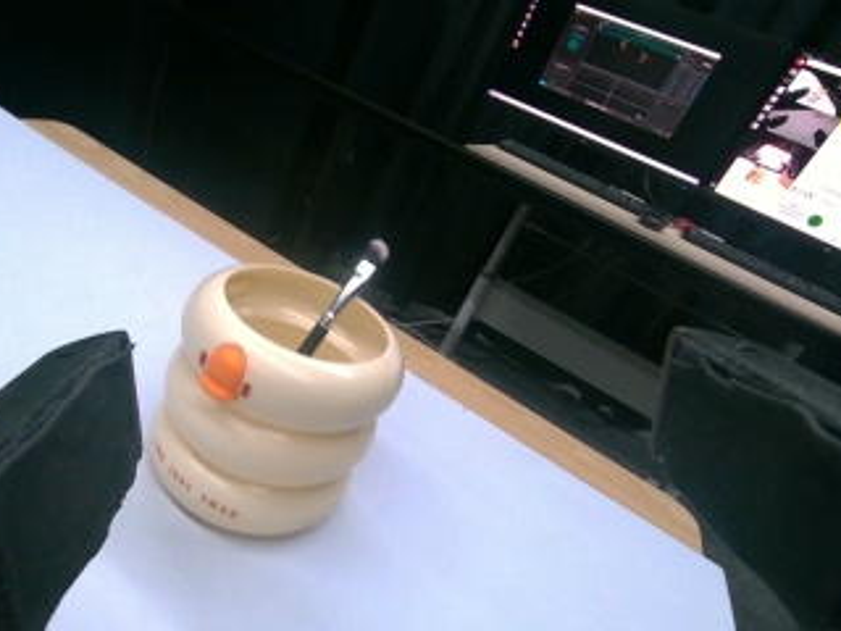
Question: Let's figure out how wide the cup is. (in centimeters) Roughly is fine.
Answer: 10 cm

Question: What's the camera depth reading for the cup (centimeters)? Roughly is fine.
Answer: 22 cm

